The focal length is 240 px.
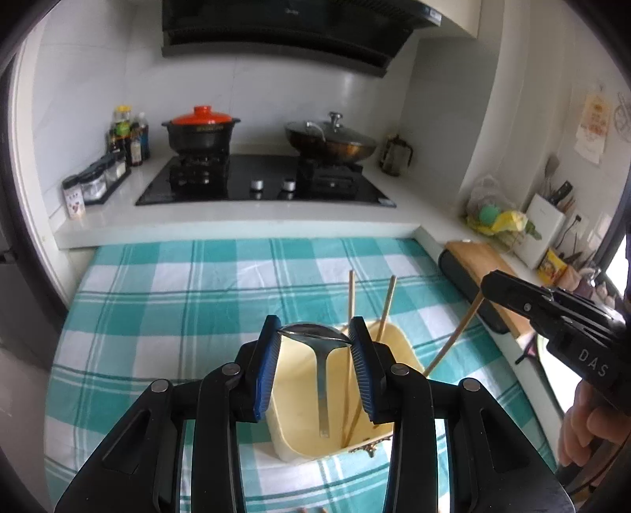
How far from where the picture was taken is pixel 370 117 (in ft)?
3.153

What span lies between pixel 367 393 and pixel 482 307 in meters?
0.520

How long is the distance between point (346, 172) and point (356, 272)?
1.287 feet

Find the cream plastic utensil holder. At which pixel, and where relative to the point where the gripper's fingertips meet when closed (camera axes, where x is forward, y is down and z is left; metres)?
(299, 413), offset (0.149, 0.169, 0.019)

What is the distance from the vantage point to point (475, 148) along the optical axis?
0.637 m

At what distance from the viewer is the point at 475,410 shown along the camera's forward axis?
5.3cm

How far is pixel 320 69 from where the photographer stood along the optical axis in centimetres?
77.6

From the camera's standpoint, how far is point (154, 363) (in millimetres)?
284

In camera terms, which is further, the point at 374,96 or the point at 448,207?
the point at 374,96

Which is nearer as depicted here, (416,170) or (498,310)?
(498,310)

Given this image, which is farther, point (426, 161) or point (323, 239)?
point (426, 161)

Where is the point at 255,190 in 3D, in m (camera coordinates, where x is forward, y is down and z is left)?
(0.624, -0.189, 0.156)

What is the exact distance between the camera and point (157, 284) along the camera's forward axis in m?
0.398

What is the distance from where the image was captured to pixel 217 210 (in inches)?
20.86

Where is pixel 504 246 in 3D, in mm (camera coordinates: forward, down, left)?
(672, -53, -679)

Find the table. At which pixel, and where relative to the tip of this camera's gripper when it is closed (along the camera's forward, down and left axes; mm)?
(157, 284), offset (267, 9, 300)

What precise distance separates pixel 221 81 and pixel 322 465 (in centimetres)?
113.8

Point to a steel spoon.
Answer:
(320, 355)

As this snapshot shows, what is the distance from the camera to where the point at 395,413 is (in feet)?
0.214

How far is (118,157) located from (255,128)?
563 millimetres
